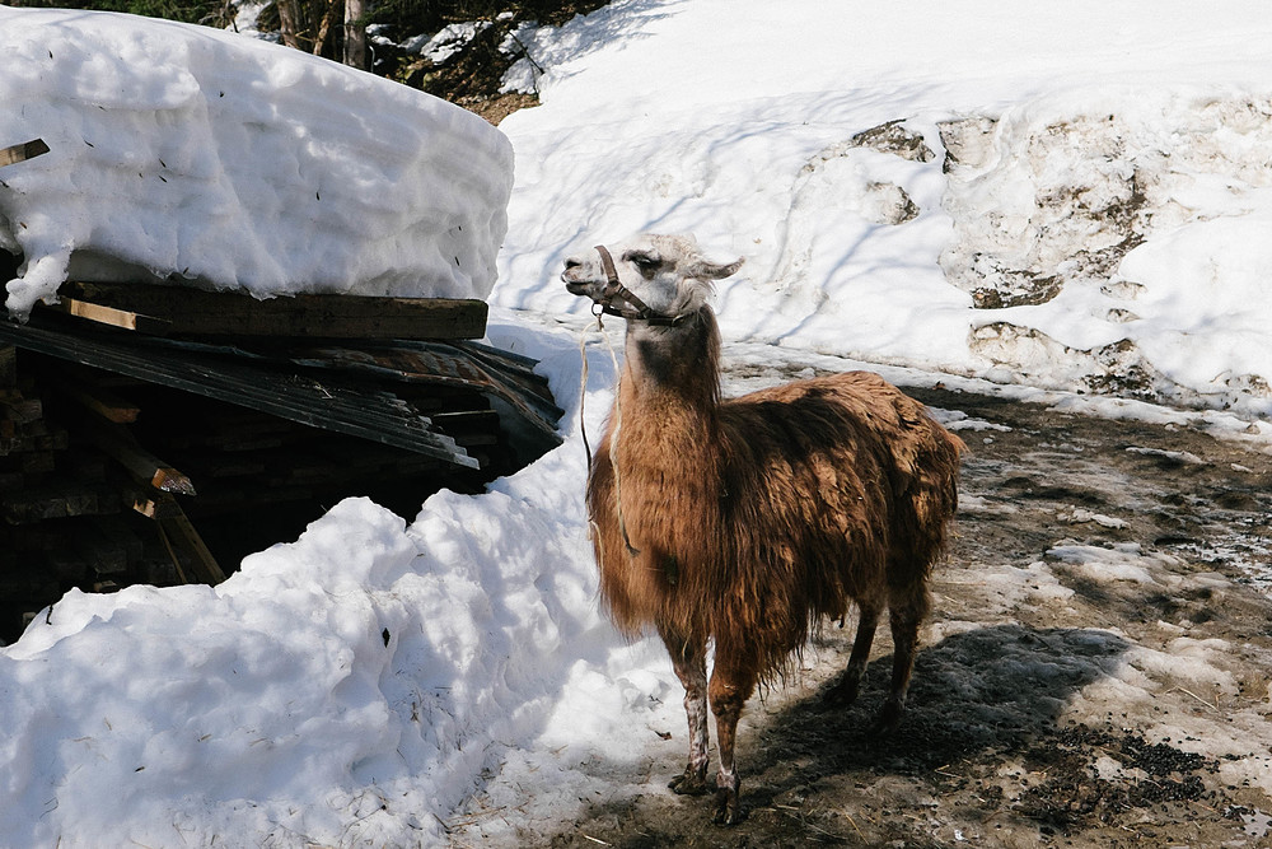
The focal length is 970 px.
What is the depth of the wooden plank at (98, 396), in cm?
425.6
